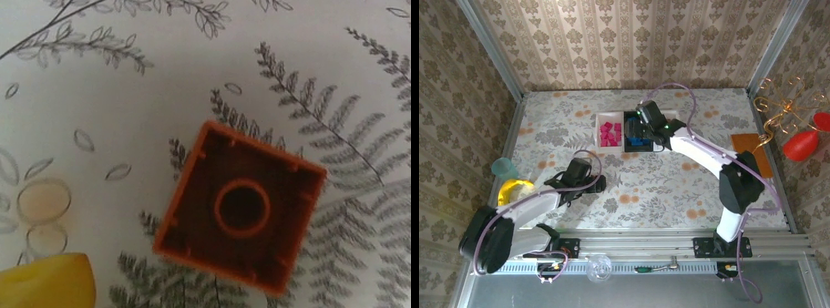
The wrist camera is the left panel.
Range to the lone orange-brown brick at [239, 207]? 0.107 m
In the gripper frame, what's the up/down move from the current aim to the lone orange-brown brick at [239, 207]? up 0.004 m
